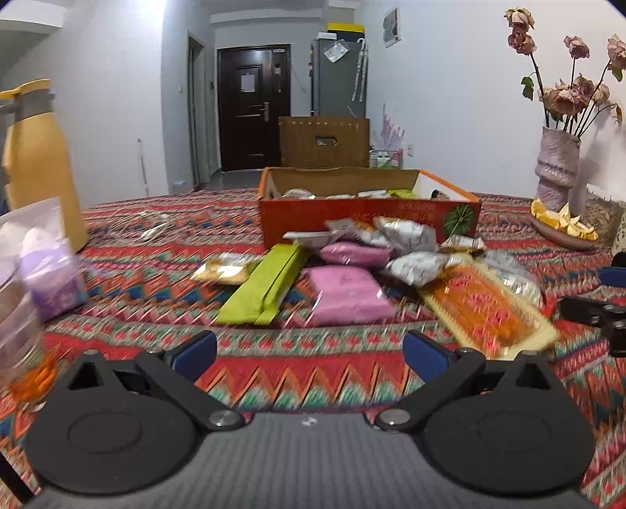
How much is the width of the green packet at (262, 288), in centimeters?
4.4 cm.
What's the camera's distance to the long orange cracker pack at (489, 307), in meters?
0.239 m.
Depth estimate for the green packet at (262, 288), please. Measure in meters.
0.271 m.
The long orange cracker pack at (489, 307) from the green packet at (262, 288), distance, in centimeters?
21.9 cm.
